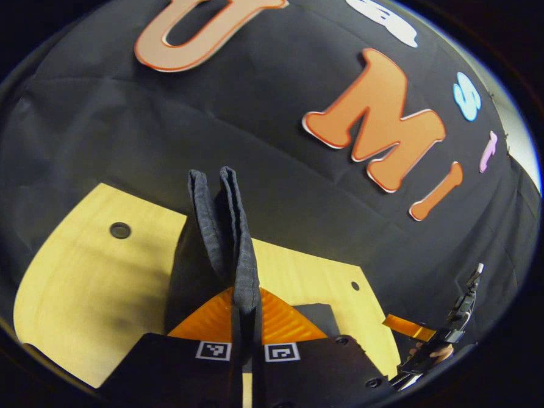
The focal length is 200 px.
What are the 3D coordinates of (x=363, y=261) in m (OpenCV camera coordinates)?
(0.416, 0.288, 0.773)

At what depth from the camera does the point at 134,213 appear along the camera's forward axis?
1.489ft

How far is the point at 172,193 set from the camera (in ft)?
1.552

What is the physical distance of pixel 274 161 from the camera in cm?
42.7

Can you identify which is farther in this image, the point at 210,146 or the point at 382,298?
the point at 382,298

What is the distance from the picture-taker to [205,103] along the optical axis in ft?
1.041

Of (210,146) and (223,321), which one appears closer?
(223,321)

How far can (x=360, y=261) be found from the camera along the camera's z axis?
774 mm

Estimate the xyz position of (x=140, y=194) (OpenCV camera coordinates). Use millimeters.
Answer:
(-376, -34, 469)

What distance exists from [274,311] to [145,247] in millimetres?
441

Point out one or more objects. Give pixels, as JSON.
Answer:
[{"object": "table", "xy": [90, 288]}, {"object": "cuffs", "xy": [223, 221]}]

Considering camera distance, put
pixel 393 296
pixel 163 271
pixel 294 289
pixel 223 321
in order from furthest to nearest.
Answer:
pixel 393 296 → pixel 294 289 → pixel 163 271 → pixel 223 321

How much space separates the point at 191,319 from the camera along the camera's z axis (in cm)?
8.3

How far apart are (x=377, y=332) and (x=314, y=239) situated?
55.0cm

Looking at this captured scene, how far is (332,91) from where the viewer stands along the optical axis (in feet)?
1.041

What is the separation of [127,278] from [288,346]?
435 mm

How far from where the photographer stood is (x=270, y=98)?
325 mm

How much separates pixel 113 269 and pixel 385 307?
1.257 m
